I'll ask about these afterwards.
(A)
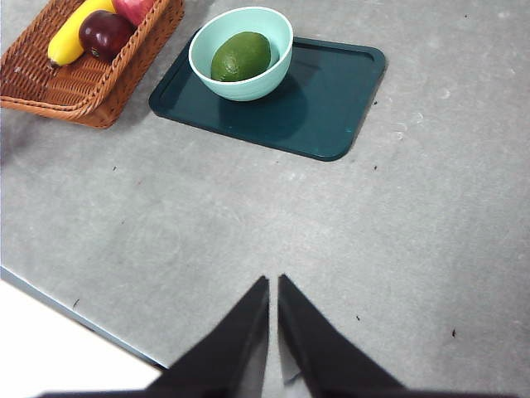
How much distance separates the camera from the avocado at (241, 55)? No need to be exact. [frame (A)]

about 41 centimeters

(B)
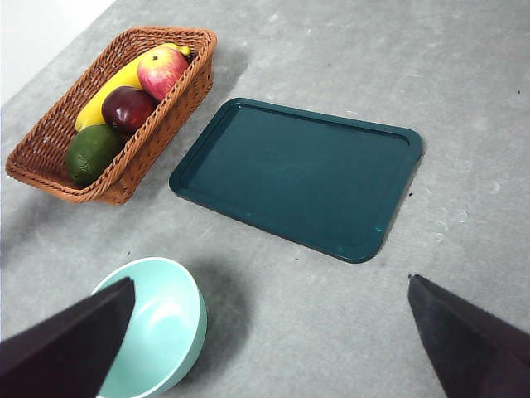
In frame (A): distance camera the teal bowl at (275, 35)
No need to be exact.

about 44 centimeters

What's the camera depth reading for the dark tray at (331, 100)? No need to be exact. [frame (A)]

about 43 centimeters

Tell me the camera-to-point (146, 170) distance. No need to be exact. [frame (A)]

about 44 centimeters

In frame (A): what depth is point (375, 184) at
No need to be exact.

about 37 centimeters

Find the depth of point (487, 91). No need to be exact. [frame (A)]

about 40 centimeters

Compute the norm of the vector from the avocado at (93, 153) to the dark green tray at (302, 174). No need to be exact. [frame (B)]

about 25 centimeters

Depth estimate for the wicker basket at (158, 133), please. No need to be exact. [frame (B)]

about 46 centimeters

